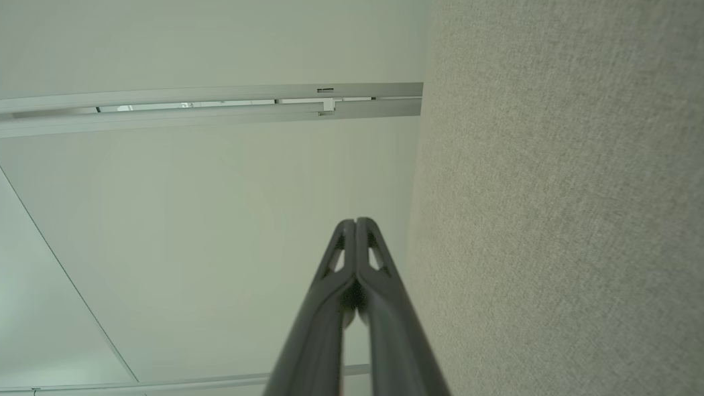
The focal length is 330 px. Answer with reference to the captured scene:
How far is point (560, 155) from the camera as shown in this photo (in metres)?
0.172

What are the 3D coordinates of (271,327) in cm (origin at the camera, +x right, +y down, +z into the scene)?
(-24.2, 39.3, 98.2)

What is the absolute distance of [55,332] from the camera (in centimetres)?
90.8

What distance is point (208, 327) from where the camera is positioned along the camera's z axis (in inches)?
37.77

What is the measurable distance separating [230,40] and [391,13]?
0.299 metres

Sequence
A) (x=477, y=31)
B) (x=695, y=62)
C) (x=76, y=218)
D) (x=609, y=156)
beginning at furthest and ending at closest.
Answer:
1. (x=76, y=218)
2. (x=477, y=31)
3. (x=609, y=156)
4. (x=695, y=62)

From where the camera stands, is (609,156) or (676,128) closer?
(676,128)

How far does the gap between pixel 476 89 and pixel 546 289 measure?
15.2 centimetres

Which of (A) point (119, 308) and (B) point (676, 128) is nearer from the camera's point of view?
(B) point (676, 128)

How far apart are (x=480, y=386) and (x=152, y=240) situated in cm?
79.4

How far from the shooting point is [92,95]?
0.615 meters

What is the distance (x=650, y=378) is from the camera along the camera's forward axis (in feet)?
0.421

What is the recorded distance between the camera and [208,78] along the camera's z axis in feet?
2.044

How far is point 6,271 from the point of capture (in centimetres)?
78.5

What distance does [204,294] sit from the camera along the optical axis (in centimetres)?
89.2

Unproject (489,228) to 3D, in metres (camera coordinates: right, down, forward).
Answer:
(0.100, 0.023, 0.241)

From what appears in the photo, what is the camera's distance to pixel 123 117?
63.1cm

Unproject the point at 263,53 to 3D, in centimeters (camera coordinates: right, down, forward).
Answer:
(-16.7, -27.2, 61.4)

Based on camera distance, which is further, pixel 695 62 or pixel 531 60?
pixel 531 60

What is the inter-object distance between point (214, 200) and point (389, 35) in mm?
516

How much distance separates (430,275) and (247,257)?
23.15 inches

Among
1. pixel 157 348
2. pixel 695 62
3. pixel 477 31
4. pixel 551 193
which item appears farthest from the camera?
pixel 157 348

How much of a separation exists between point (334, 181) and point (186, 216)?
1.185ft
